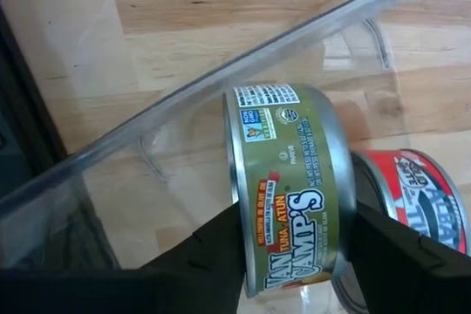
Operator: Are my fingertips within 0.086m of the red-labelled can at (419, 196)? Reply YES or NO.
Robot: YES
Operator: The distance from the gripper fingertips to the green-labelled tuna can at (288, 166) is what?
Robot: About 3.4cm straight-line.
